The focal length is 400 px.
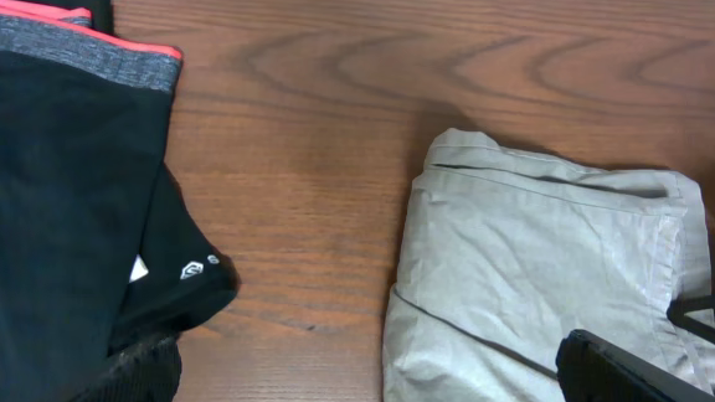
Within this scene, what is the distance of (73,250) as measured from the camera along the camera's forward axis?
0.318 metres

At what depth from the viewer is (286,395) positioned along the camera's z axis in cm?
32.6

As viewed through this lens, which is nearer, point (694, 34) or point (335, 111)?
point (335, 111)

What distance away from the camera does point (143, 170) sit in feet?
1.148

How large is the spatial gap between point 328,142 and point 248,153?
7.3 cm

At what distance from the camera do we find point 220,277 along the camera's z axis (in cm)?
33.0

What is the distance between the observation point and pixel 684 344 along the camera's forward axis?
33.6 centimetres

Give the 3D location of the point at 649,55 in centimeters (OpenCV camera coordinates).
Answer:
(31.0, -15.5, 41.6)

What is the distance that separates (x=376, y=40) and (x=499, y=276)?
0.257 m

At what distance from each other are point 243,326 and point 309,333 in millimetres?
55

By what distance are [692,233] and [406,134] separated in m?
0.273

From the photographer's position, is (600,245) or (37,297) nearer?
(37,297)

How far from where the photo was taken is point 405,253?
344mm

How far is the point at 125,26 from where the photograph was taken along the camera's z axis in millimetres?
398

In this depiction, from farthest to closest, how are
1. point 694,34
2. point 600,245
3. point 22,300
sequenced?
point 694,34 > point 600,245 > point 22,300

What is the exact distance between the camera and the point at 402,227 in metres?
0.363

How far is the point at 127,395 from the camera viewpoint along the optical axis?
77 mm

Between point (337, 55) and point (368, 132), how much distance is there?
8.6cm

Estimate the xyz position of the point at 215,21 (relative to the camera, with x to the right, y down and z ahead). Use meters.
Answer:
(-0.140, -0.177, 0.404)

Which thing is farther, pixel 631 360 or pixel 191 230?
pixel 191 230

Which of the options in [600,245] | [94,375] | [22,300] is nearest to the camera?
[94,375]

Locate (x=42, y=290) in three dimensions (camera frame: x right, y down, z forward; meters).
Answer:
(-0.236, 0.068, 0.306)

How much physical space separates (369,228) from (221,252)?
13.0cm
